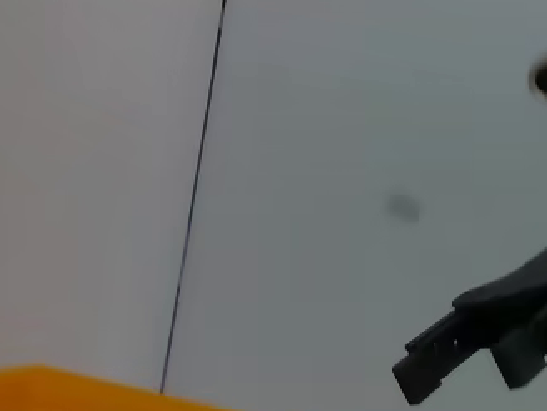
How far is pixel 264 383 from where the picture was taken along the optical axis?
92.1cm

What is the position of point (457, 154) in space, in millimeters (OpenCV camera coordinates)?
(159, -44, 872)

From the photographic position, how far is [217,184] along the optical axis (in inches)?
37.44

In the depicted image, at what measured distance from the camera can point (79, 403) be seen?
61.2 centimetres

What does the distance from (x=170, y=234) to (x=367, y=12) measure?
264 millimetres

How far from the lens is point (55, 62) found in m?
0.728

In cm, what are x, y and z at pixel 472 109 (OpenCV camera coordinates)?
(17.1, -8.3, 86.9)

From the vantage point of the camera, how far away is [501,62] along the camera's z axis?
86.3 cm

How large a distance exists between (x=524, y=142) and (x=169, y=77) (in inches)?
12.02

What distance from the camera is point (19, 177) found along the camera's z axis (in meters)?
0.706

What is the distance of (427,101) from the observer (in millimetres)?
884

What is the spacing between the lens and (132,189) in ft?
2.790

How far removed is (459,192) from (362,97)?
122mm

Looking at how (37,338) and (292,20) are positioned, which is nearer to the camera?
(37,338)

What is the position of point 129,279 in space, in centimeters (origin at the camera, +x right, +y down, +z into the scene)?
(-12.1, 6.3, 86.6)

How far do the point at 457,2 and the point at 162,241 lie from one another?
1.086 feet

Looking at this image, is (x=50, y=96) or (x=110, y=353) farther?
(x=110, y=353)

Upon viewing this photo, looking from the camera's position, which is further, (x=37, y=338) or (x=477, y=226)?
(x=477, y=226)

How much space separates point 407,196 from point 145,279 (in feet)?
0.787

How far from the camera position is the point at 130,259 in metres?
0.864

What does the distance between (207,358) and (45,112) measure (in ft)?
1.025
